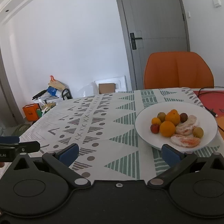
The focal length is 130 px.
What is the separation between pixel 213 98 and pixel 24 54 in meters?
2.731

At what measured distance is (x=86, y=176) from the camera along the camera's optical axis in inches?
9.21

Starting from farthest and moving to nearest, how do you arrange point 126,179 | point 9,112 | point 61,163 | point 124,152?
1. point 9,112
2. point 124,152
3. point 126,179
4. point 61,163

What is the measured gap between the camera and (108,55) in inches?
65.13

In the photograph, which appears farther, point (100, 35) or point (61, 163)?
point (100, 35)

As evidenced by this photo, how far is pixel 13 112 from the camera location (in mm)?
2293

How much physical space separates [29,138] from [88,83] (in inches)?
62.91

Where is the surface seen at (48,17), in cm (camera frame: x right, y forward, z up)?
(-104.4, 147.5, 151.8)

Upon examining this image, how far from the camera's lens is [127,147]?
289 mm

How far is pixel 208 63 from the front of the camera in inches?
38.13

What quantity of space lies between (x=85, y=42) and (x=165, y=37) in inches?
43.33

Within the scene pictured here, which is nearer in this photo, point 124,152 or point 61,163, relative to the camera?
point 61,163

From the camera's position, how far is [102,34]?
59.87 inches

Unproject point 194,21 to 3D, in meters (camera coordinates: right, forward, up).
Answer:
(0.917, 0.960, 1.045)

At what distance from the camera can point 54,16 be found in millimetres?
1463

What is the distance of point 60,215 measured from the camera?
0.034 metres

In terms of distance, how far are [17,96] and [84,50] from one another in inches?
72.19

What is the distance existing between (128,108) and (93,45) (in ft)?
4.995

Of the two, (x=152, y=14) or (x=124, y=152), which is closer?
(x=124, y=152)

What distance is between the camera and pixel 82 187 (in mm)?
52

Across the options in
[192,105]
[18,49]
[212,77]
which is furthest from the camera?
[18,49]

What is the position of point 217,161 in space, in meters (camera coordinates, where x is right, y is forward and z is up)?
(0.071, 0.061, -0.033)

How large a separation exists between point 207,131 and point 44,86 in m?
2.395
